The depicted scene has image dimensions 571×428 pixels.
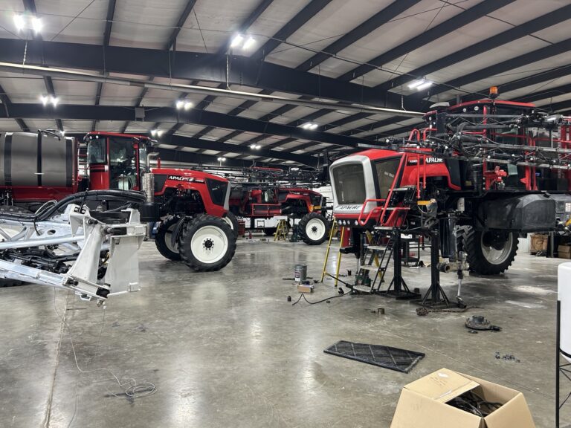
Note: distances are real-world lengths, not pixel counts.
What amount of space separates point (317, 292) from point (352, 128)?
34.7 ft

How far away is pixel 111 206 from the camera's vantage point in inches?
205

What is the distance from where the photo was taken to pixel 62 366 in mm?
3123

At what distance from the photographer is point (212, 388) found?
2.75m

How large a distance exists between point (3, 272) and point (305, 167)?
17761 millimetres

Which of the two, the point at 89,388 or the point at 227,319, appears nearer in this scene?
the point at 89,388

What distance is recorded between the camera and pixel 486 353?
3.40 metres

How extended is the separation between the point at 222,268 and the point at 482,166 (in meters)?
5.11

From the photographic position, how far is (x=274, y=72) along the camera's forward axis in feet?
31.0

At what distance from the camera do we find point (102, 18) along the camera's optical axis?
23.3ft

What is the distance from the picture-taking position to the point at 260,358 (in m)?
3.28

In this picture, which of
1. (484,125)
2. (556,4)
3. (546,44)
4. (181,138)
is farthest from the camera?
(181,138)

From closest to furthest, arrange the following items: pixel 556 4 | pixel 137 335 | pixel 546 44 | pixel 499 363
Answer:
1. pixel 499 363
2. pixel 137 335
3. pixel 556 4
4. pixel 546 44

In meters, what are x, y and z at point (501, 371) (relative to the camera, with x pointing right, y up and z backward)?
(1.65, -1.21, -3.01)

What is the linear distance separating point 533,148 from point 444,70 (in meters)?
5.01

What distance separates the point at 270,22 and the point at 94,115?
7.42 m

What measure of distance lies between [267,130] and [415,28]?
777 cm

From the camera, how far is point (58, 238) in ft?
12.2

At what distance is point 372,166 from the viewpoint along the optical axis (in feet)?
18.5

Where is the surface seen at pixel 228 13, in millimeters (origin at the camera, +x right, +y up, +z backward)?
(-1031, 3644, -7117)

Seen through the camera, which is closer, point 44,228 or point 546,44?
point 44,228

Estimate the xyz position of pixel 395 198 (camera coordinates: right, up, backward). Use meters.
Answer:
(1.50, 0.21, -5.32)

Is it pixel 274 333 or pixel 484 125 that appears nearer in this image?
pixel 274 333
